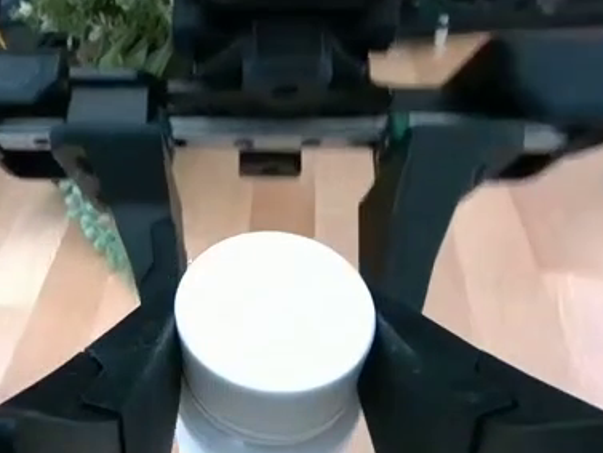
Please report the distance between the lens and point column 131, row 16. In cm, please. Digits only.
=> 33.5
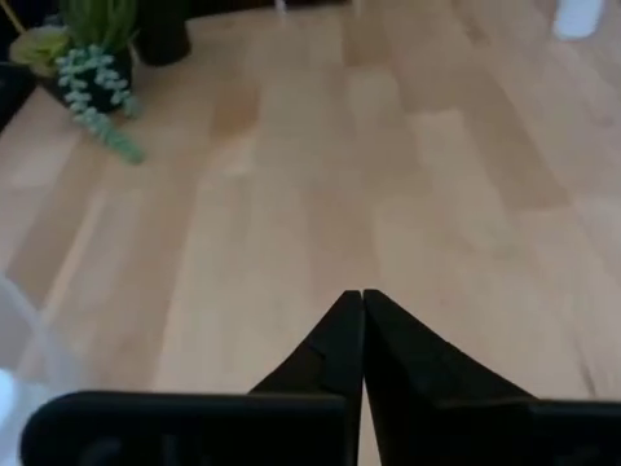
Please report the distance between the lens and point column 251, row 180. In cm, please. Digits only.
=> 35.3
